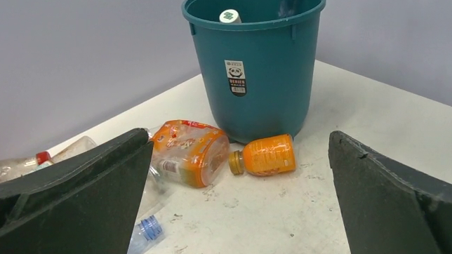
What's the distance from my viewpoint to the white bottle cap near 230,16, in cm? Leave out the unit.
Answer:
44.9
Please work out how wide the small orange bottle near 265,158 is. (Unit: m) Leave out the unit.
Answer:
0.063
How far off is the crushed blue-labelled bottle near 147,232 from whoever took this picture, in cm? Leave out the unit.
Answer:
44.1
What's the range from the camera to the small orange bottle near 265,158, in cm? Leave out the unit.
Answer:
52.1
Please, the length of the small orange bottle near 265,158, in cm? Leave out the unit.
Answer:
11.6
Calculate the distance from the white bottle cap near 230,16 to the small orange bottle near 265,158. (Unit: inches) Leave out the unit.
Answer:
9.5
